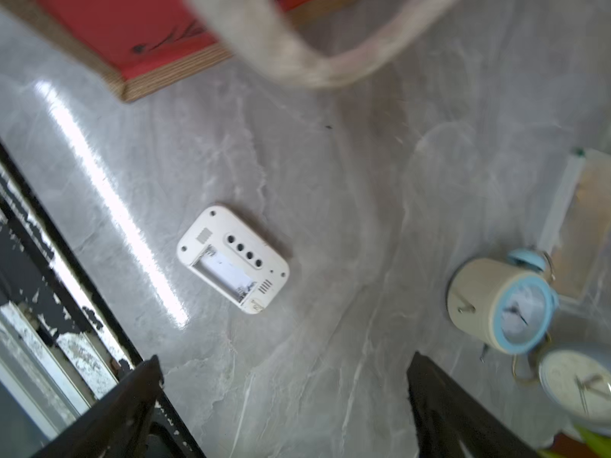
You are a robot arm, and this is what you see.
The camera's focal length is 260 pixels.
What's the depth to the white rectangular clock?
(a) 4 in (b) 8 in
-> b
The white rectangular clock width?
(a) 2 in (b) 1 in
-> a
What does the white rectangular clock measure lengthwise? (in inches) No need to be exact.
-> 3 in
